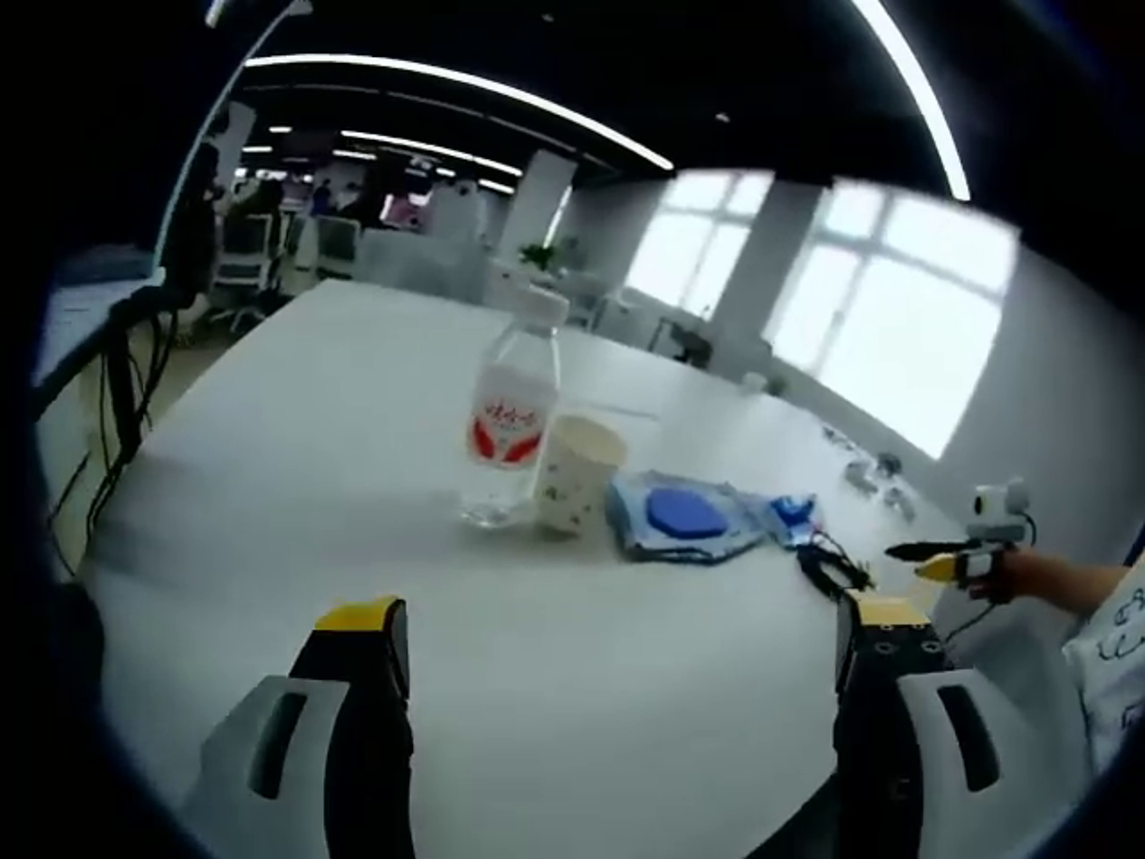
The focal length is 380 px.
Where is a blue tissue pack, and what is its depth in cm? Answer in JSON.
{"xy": [789, 514], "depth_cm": 46.0}
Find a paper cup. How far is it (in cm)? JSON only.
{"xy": [576, 476], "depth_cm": 27.5}
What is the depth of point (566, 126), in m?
3.618
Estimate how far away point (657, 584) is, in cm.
29.5
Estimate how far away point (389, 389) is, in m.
0.400
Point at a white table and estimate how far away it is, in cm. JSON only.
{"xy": [322, 466], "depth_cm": 24.6}
